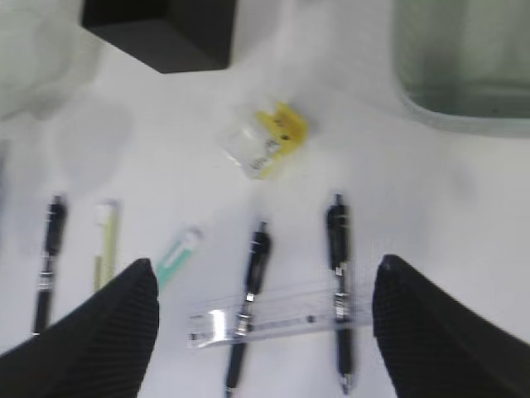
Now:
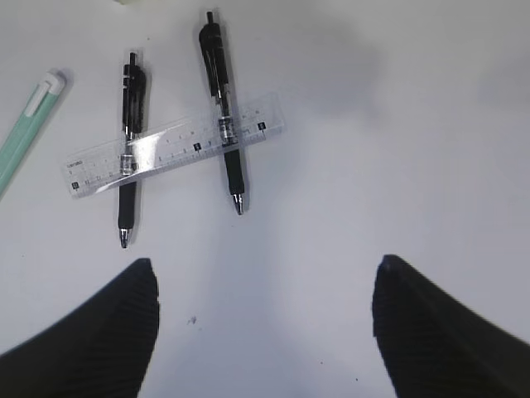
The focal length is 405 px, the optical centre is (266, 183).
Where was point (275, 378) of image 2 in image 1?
out of view
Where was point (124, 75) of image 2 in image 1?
[253, 241]
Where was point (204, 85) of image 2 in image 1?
[323, 261]
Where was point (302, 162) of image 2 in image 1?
hidden
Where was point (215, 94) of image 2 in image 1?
[333, 270]
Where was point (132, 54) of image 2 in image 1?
[263, 222]
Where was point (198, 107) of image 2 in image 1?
[315, 278]
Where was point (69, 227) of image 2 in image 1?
[181, 373]
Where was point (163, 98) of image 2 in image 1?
[283, 265]
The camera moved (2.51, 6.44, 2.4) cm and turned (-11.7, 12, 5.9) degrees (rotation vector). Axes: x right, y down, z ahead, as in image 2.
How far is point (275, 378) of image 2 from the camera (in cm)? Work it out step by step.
Same point in image 1: out of view, so can't triangulate
Estimated depth ≈ 32.3 cm
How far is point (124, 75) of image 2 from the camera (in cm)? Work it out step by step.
Same point in image 1: (253, 241)
Lens distortion: small
Corrected for the turn = (253, 241) rotated by (11.7, -12, -5.9) degrees = (169, 164)
Shift in y = 164 - 75 = 89 px
Pixels from centre = 164 - 183 = -19 px
Depth = (focal length × move down - pixels from centre × move ahead) / shift = (405 × 6.44 - (-19) × 2.4) / 89 = (2608.2 - (-45.6)) / 89 = 2653.8 / 89 = 29.8 cm
